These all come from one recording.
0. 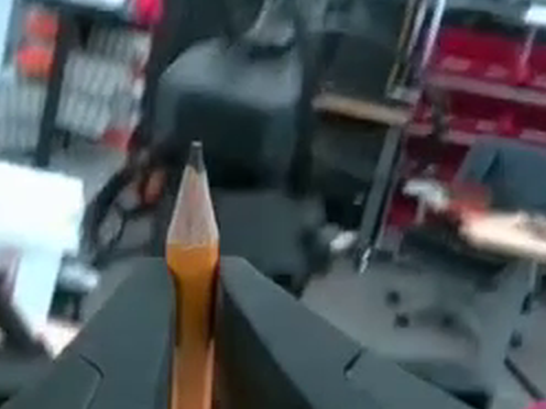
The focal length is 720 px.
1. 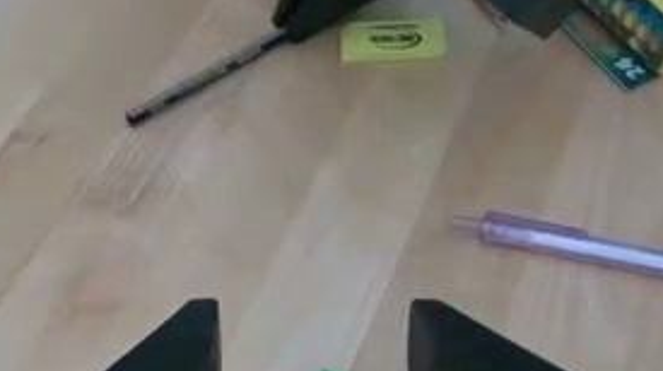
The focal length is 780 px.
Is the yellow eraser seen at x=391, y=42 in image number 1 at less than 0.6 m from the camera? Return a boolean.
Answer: true
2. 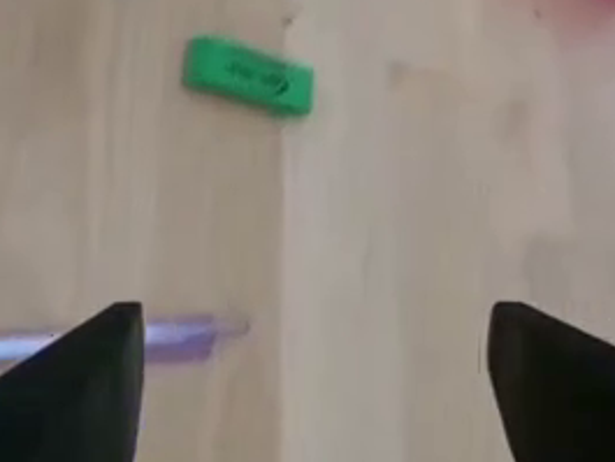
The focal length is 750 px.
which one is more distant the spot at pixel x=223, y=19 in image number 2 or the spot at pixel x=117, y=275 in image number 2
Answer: the spot at pixel x=223, y=19 in image number 2
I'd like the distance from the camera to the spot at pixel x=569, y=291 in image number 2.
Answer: 0.32 m
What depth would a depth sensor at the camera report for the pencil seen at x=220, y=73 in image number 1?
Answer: 0.37 m
